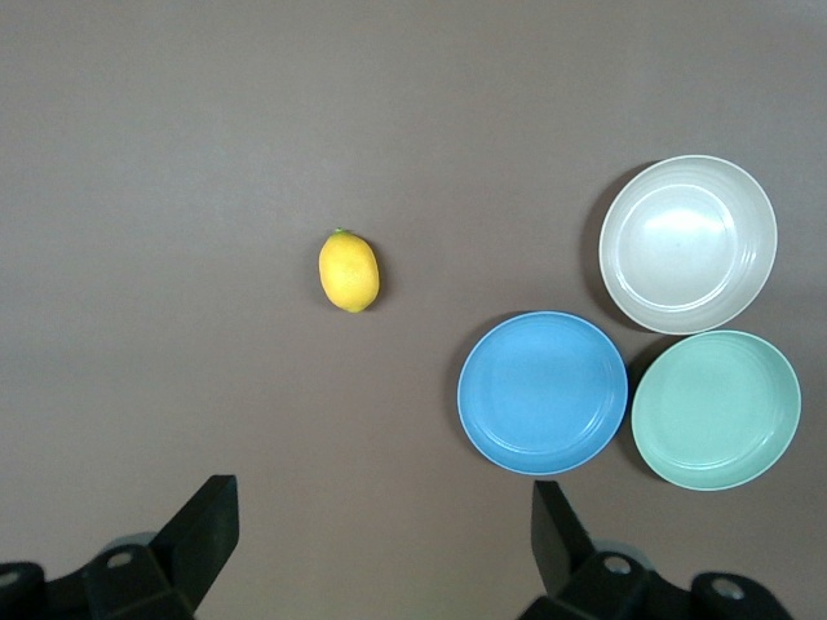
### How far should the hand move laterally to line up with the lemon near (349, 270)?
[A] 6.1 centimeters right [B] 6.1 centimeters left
B

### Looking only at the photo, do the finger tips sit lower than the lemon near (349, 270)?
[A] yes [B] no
A

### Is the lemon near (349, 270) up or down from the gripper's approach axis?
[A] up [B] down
A

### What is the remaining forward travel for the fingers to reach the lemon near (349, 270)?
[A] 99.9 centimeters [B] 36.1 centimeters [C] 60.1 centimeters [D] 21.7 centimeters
B

